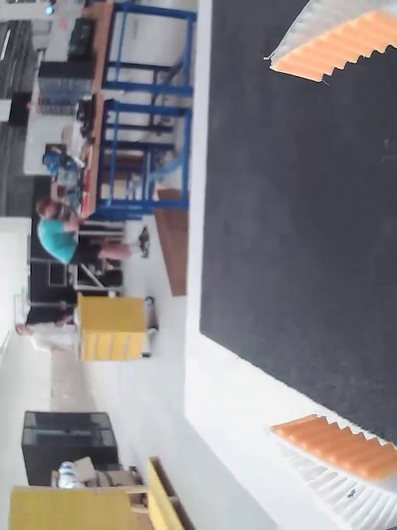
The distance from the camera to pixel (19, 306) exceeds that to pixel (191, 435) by 494 cm.
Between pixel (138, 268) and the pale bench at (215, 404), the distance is 494 cm.
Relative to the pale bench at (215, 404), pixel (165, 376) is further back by 347 cm.
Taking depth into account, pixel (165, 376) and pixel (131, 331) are 61 cm apart.
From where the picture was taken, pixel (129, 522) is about 389 cm away.
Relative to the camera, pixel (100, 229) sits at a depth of 679 cm.
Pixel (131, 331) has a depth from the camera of 460 cm.
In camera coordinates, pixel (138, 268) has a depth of 576 cm.
